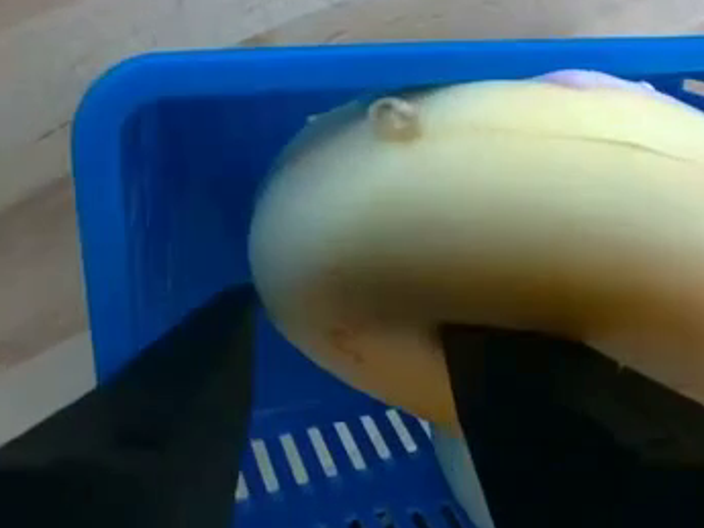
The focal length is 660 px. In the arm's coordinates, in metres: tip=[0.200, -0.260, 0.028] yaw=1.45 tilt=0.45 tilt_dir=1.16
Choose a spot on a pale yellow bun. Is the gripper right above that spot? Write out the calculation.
Pale yellow bun: pixel (566, 213)
Spot straight below the gripper: (354, 306)
Error right in the image: about 0.008 m
Error up in the image: about 0.032 m
Image right, in the arm's axes = (cos(yaw), sin(yaw)) = (cos(1.45), sin(1.45)) = (0.121, 0.993)
Image up, in the arm's axes = (-sin(yaw), cos(yaw)) = (-0.993, 0.121)
Move = error right * image right + error up * image up = 0.008 * (0.121, 0.993) + 0.032 * (-0.993, 0.121) = (-0.031, 0.012) m
New position = tip + move = (0.200, -0.260) + (-0.031, 0.012) = (0.169, -0.248) m
Distance to move = sqrt((-0.031)^2 + 0.012^2) = 0.033 m
Lined up (within 0.02 m)? 0.033 >= 0.02, so no
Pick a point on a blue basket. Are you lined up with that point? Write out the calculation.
Blue basket: pixel (190, 117)
Spot straight below the gripper: (354, 306)
Error right in the image: about -0.015 m
Error up in the image: about 0.024 m
Image right, in the arm's axes = (cos(yaw), sin(yaw)) = (cos(1.45), sin(1.45)) = (0.121, 0.993)
Image up, in the arm's axes = (-sin(yaw), cos(yaw)) = (-0.993, 0.121)
Move = error right * image right + error up * image up = -0.015 * (0.121, 0.993) + 0.024 * (-0.993, 0.121) = (-0.026, -0.012) m
New position = tip + move = (0.200, -0.260) + (-0.026, -0.012) = (0.174, -0.272) m
Distance to move = sqrt((-0.026)^2 + (-0.012)^2) = 0.029 m
Lined up (within 0.02 m)? 0.029 >= 0.02, so no
